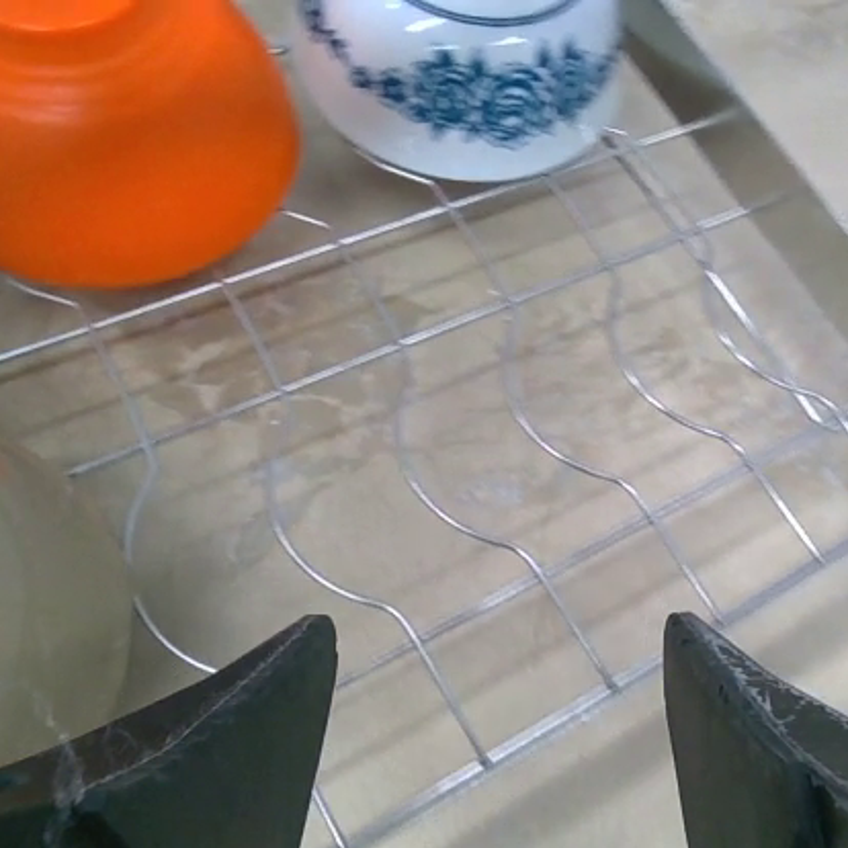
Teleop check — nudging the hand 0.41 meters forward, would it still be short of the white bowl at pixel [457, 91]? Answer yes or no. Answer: no
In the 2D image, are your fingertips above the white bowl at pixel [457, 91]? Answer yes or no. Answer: no
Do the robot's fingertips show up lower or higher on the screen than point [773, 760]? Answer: higher
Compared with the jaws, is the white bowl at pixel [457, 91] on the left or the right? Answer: left
